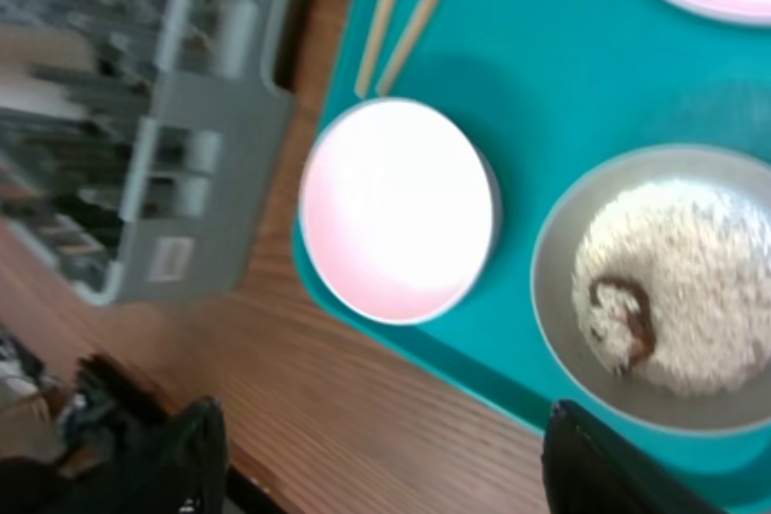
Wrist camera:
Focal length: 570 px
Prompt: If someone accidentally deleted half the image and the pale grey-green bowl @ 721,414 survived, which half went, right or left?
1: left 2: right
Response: 1

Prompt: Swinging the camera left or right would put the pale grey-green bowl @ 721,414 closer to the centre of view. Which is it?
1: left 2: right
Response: 2

